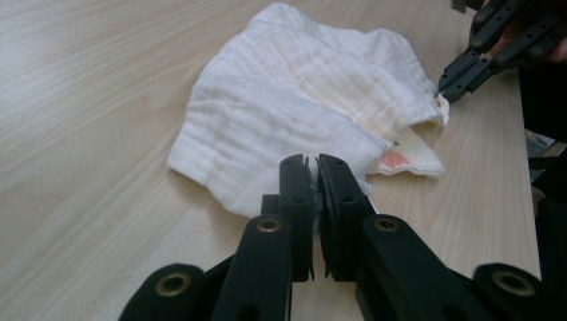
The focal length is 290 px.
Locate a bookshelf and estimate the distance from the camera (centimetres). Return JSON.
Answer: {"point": null, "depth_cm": null}
Depth check: is point column 381, row 191 in front of point column 306, row 165 from the camera's point of view? Return JSON.
Answer: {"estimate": false}
Guess how far the white cloth near column 301, row 100 is from the lens. (in centimetres) Return JSON.
Answer: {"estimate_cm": 16}
